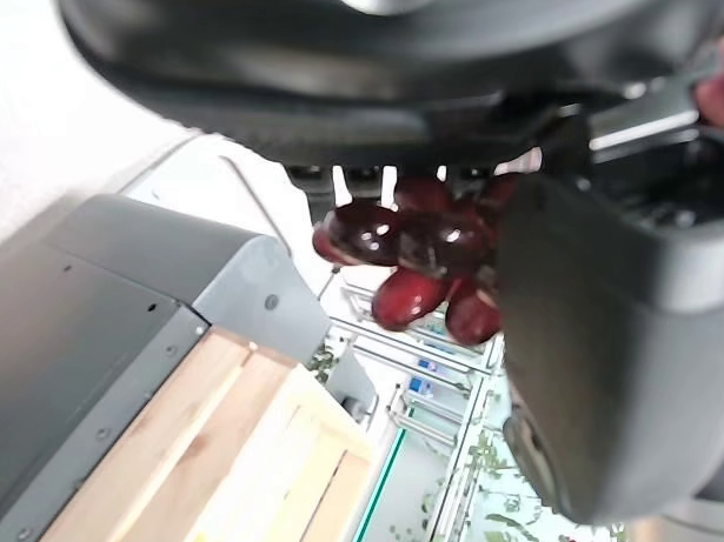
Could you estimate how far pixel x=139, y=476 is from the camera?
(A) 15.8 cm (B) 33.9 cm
(B) 33.9 cm
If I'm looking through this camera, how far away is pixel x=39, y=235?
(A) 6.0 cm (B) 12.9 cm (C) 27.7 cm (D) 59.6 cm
(D) 59.6 cm
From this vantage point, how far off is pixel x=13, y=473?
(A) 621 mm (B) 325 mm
(B) 325 mm
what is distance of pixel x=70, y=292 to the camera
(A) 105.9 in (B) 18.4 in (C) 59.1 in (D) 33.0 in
(B) 18.4 in
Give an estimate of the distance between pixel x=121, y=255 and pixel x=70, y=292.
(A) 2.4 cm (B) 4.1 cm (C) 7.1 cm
(C) 7.1 cm
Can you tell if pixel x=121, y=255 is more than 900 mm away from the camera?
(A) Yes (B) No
(B) No
